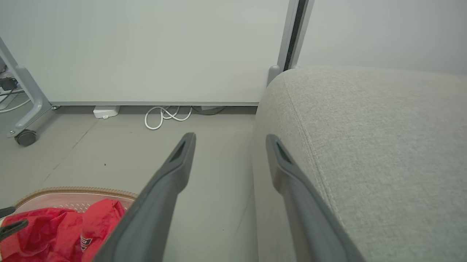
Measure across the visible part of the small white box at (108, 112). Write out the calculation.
Physical size ≈ 10.2 cm
Edge pixels: (93, 112), (118, 112)
Size in the image = 118 - 93 = 25 px
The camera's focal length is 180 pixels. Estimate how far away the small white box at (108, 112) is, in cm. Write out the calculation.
Distance from the camera = focal length * physical size / size in the image = 180 * 10.2 / 25 = 73.4 cm
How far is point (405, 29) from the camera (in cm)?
56.1
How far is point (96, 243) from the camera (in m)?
0.30
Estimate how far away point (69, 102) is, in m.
0.73
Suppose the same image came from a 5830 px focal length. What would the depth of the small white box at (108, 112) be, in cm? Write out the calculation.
Distance from the camera = focal length * physical size / size in the image = 5830 * 10.2 / 25 = 2378.6 cm
